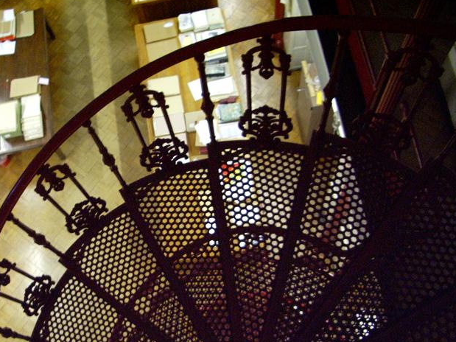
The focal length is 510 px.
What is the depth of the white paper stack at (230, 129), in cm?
644.1
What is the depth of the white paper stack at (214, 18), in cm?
711.3
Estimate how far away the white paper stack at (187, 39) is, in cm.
715.4
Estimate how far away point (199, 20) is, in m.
7.160
